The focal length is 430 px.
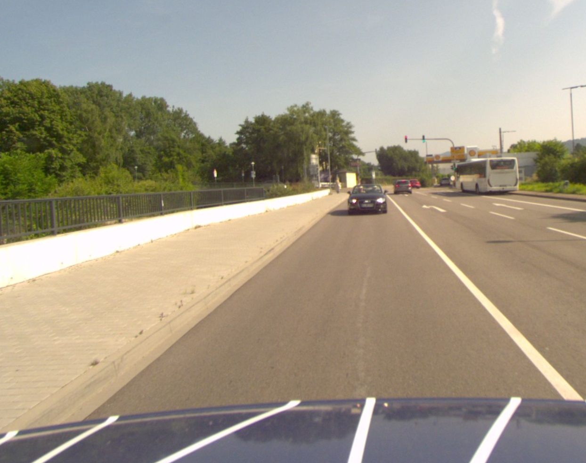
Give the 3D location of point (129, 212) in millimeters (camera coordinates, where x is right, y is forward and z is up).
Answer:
(-3964, 11858, 545)

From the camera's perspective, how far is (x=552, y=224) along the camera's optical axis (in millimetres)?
12702

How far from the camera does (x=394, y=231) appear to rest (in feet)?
43.8

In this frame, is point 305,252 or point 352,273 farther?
point 305,252

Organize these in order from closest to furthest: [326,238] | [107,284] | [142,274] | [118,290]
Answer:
[118,290] < [107,284] < [142,274] < [326,238]

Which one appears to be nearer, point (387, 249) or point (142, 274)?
point (142, 274)

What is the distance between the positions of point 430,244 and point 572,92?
40.5 m

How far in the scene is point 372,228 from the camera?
14.2m

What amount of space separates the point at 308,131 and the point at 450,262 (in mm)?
68417

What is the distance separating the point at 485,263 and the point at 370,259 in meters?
2.37

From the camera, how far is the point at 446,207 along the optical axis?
2195 cm

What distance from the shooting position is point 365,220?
17349 millimetres

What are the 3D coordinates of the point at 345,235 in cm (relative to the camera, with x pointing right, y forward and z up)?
(170, 1311, -11)

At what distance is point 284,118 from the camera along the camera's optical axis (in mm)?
78365

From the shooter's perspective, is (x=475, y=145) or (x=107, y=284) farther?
(x=475, y=145)

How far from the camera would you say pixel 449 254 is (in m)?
8.82

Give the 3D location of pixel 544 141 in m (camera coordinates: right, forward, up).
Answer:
(32.23, 49.20, 11.33)

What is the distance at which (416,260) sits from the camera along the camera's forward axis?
28.0 feet

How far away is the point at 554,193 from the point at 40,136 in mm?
65059

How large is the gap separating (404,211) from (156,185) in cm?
2821

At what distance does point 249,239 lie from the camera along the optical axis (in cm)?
1245

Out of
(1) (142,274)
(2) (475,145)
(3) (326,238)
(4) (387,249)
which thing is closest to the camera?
(1) (142,274)

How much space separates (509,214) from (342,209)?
975 centimetres
